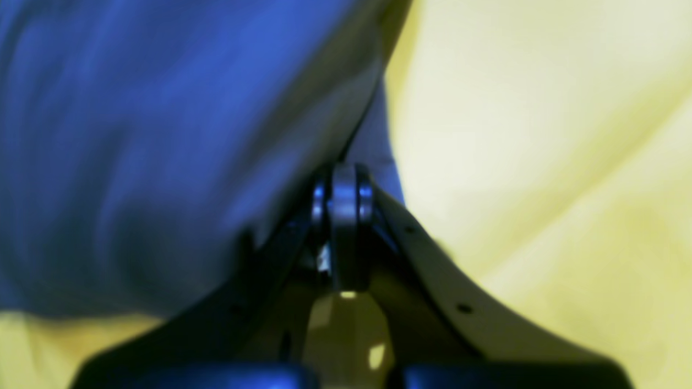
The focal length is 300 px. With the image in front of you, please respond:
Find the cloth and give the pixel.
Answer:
[132,135]

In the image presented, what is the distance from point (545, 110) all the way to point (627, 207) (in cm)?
4.4

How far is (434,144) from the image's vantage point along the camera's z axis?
0.380ft

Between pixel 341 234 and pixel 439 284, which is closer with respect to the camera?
pixel 439 284

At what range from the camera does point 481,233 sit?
0.362 feet

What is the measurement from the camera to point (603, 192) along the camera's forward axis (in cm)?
10.6

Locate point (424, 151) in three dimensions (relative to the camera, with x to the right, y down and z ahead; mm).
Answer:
(30, -17, 116)

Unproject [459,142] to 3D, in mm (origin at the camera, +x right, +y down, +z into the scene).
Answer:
(43, -20, 115)

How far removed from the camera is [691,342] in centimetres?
9.9

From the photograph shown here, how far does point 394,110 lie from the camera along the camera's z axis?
119 millimetres

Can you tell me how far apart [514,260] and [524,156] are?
1.51 inches

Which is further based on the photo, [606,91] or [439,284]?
[606,91]

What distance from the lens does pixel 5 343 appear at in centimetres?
13.5

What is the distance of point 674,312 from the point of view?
0.100 meters

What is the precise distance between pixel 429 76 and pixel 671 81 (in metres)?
0.087

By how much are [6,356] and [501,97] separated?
243mm

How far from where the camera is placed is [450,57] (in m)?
0.118
